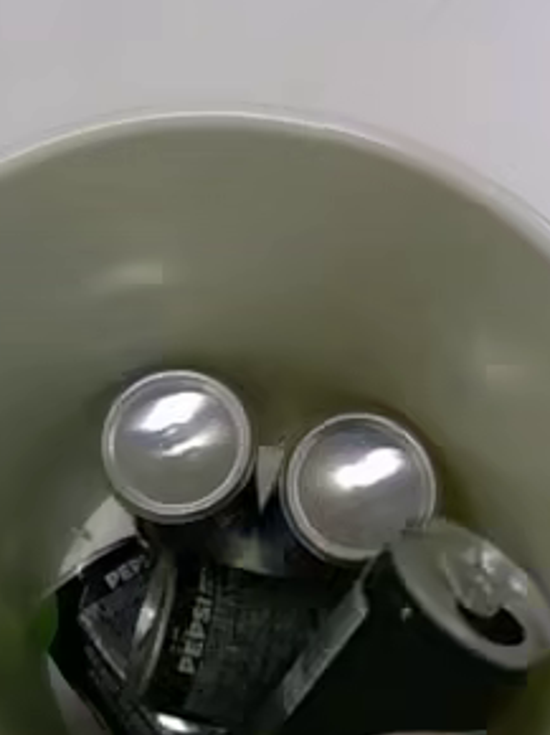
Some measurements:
Out of the can located at [437, 710] and the surface at [449, 432], closest to the camera is the can located at [437, 710].
The surface at [297, 386] is at a depth of 33 cm.
The surface at [548, 8] sits 50 cm from the camera.
The can located at [437, 710] and the surface at [297, 386] are 12 cm apart.
The surface at [492, 44] has a depth from the camera of 50 cm.
Relative to the camera, the surface at [378, 723] sits at a depth of 26 cm.
The range from the camera to the surface at [135, 650] is 33 cm.
